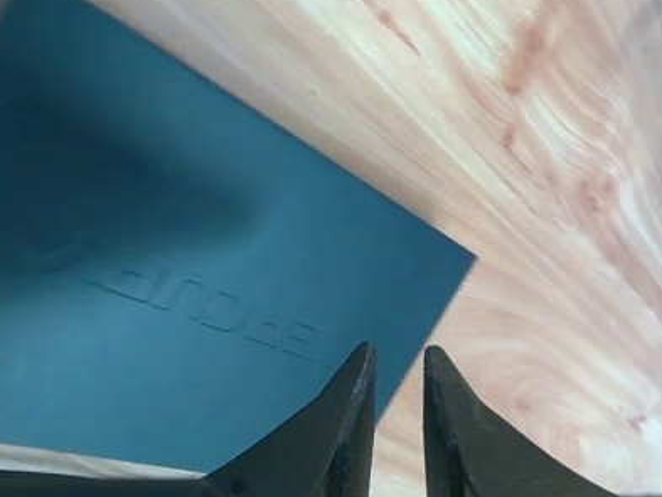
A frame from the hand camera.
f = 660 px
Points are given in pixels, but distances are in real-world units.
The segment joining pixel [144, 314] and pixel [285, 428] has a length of eight centimetres.
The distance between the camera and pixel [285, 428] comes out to nine centimetres.
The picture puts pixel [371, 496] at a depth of twenty-nine centimetres.
